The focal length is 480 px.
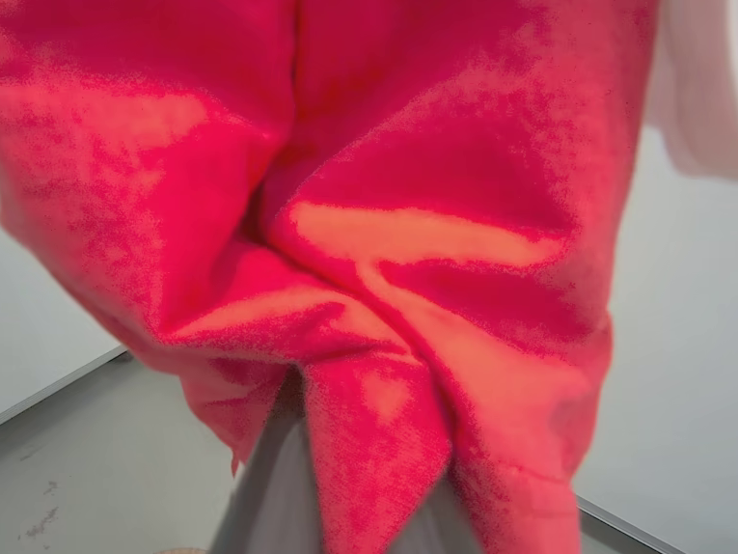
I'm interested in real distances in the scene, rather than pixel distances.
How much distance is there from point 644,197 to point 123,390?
0.78 meters

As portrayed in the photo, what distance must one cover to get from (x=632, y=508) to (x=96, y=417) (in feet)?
2.53

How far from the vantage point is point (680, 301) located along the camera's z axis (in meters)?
0.52

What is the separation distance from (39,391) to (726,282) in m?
0.83

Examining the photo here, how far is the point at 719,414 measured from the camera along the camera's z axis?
54.7cm

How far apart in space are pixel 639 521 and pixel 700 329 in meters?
0.29

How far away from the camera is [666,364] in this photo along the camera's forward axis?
0.55 meters

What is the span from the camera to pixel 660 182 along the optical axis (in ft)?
1.60

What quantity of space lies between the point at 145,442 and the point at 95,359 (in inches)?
5.74

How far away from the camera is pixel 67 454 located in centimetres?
63.3

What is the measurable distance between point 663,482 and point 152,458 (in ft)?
2.22

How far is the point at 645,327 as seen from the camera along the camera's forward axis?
1.794ft

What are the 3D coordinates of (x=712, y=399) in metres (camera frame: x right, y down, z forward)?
(0.378, 0.135, 0.545)

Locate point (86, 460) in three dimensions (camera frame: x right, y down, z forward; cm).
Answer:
(-40.1, 26.2, 63.2)

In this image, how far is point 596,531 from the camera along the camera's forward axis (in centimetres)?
71.7

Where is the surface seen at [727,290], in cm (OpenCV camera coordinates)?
(36.1, 1.4, 50.0)

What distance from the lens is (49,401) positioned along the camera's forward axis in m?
0.70

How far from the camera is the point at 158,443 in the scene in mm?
680
